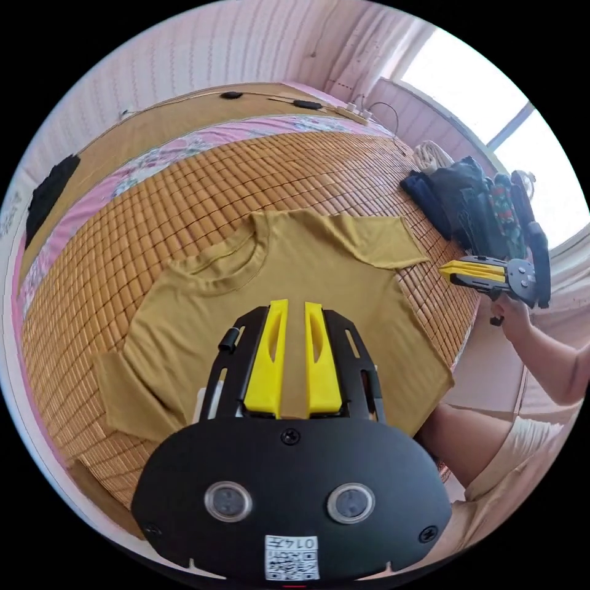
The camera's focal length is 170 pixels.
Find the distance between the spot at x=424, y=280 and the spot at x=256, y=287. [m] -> Somewhere around 0.384 m.
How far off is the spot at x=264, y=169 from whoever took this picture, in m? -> 0.318 m.
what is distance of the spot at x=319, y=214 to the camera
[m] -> The depth is 0.300 m.
